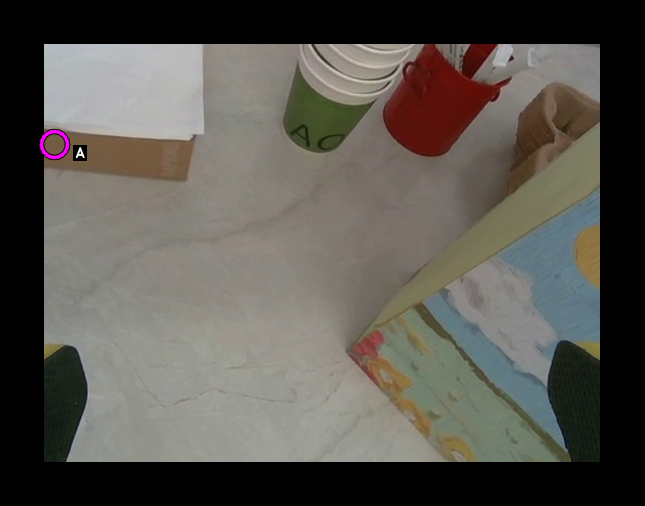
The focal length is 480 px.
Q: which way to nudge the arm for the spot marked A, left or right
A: left
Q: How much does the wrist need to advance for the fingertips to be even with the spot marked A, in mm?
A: 270 millimetres
